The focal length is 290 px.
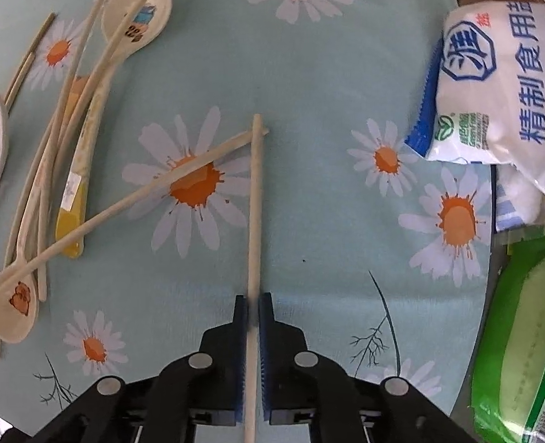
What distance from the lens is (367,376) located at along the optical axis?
108 mm

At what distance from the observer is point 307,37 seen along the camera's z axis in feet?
0.360

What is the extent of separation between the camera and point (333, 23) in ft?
0.363

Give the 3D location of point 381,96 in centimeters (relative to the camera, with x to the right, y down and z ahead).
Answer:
(4.7, -5.3, 11.1)

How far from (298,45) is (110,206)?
10.1cm

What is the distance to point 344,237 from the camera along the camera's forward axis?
0.108 m

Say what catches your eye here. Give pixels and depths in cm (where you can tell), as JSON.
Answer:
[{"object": "lone wooden chopstick", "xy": [255, 202], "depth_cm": 10.4}, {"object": "blue-white salt bag", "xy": [540, 106]}, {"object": "daisy tablecloth", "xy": [311, 183], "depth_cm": 10.8}]

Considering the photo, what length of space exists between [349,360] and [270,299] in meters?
0.044

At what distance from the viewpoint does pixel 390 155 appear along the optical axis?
0.111m

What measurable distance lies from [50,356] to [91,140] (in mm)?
101

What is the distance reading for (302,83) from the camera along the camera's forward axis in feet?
0.357

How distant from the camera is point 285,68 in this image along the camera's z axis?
10.8 centimetres

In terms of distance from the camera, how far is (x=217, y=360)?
7.9cm

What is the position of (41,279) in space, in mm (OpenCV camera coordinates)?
(-99, 25, 95)

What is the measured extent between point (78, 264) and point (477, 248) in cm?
17.6
